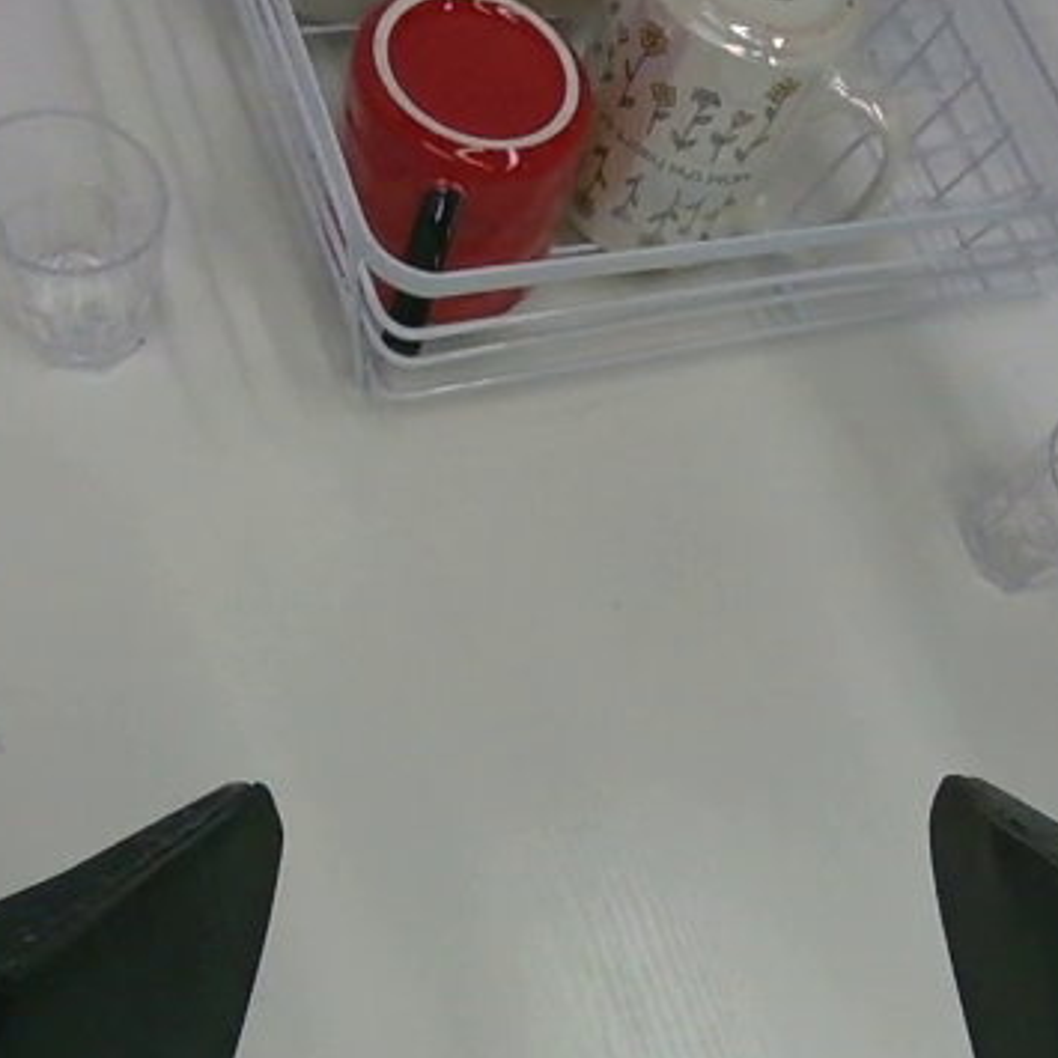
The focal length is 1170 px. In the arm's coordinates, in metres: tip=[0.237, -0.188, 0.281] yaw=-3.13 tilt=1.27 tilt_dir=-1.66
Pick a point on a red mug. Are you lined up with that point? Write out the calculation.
Red mug: at (469, 99)
Going straight down, the gripper lands at: (366, 1009)
Gap right in the image ≈ 0.000 m
Gap up in the image ≈ 0.278 m
Image right, in the arm's axes = (cos(yaw), sin(yaw)) = (cos(-3.13), sin(-3.13)) = (-1.000, -0.012)
Image up, in the arm's axes = (-sin(yaw), cos(yaw)) = (0.012, -1.000)
Move = gap right × image right + gap up × image up = 0.000 × (-1.000, -0.012) + 0.278 × (0.012, -1.000) = (0.003, -0.278) m
Target = tip + move = (0.237, -0.188) + (0.003, -0.278) = (0.240, -0.466) m
Distance to move = √(0.003² + (-0.278)²) = 0.278 m
Lined up (within 0.02 m)? 0.278 ≥ 0.02, so no
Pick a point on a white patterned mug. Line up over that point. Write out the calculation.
White patterned mug: at (713, 61)
Going straight down, the gripper lands at: (366, 1009)
Gap right in the image ≈ 0.078 m
Gap up in the image ≈ 0.298 m
Image right, in the arm's axes = (cos(yaw), sin(yaw)) = (cos(-3.13), sin(-3.13)) = (-1.000, -0.012)
Image up, in the arm's axes = (-sin(yaw), cos(yaw)) = (0.012, -1.000)
Move = gap right × image right + gap up × image up = 0.078 × (-1.000, -0.012) + 0.298 × (0.012, -1.000) = (-0.074, -0.299) m
Target = tip + move = (0.237, -0.188) + (-0.074, -0.299) = (0.163, -0.487) m
Distance to move = √((-0.074)² + (-0.299)²) = 0.308 m
Lined up to begin with (within 0.02 m)? 0.308 ≥ 0.02, so no
